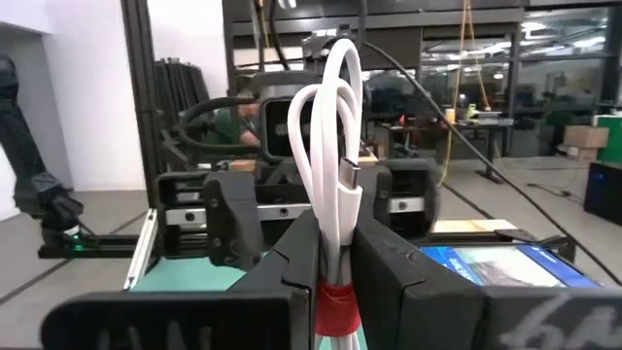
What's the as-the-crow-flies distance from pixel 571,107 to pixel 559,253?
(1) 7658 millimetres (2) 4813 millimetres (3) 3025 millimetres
(2) 4813 millimetres
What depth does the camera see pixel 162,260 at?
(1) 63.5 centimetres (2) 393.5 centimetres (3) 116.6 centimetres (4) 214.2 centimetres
(1) 63.5 centimetres
